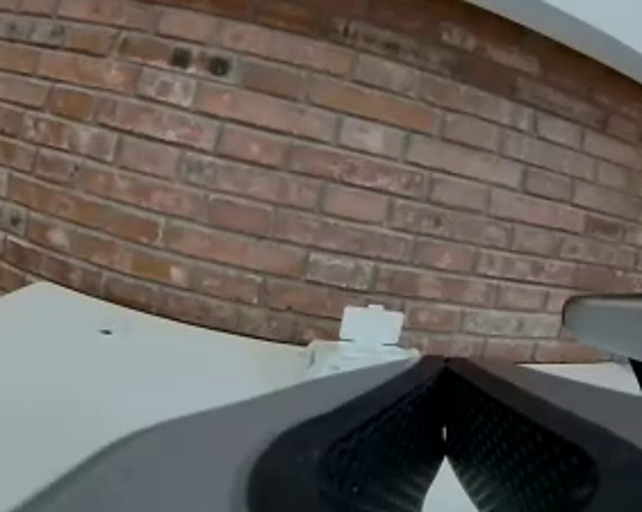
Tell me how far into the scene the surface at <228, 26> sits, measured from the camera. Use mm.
Approximately 510 millimetres.
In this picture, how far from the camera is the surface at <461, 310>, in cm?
Approximately 58.9 centimetres.
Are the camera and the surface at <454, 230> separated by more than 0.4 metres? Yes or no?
Yes.
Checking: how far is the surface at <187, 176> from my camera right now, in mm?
Approximately 564 millimetres.
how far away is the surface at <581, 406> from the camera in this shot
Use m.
Approximately 0.065 metres.
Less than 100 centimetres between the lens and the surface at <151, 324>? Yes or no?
Yes.
